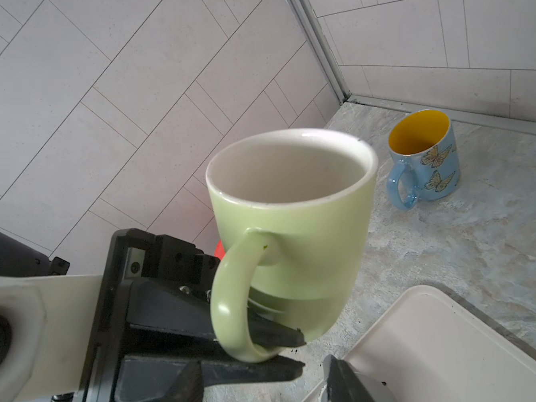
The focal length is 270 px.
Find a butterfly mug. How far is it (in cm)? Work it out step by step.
Location: (415, 161)
Endpoints: (394, 163), (456, 153)
Apparent size = √((456 − 394)² + (163 − 153)²) = 63 px
Physical size ≈ 8.7 cm
Distance = focal length × physical size ÷ apparent size = 270 × 8.7 ÷ 63 = 37.3 cm
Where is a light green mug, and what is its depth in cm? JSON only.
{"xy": [290, 278], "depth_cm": 11.7}
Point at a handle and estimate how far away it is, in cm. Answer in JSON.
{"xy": [255, 249], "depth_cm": 9.8}
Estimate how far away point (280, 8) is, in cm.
62.0
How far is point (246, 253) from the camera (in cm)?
9.6
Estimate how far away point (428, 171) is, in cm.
39.9
